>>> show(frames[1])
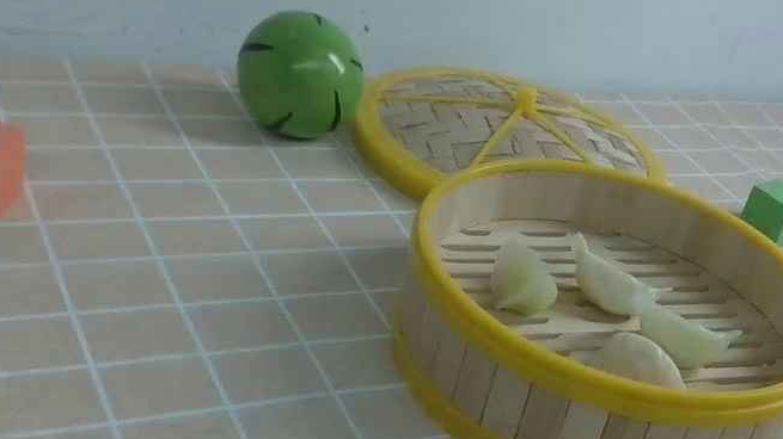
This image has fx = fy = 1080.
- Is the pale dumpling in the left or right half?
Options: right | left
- right
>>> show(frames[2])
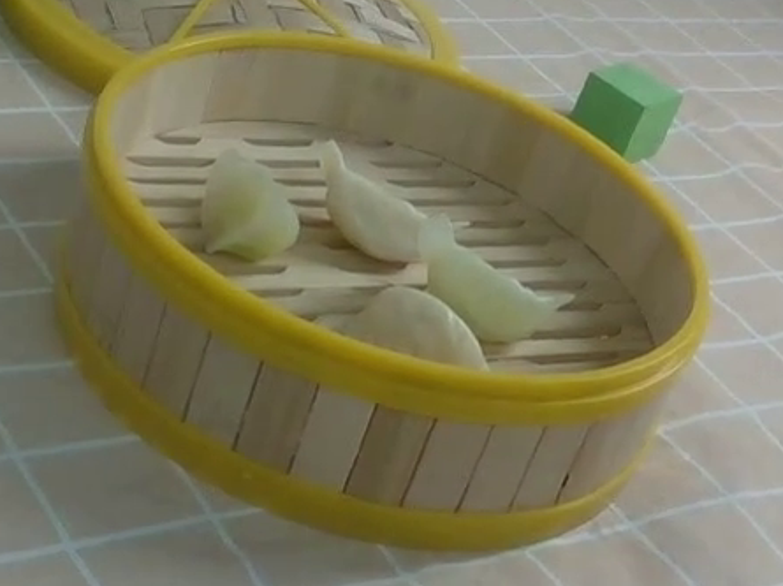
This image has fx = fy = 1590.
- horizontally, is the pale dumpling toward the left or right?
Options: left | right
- left
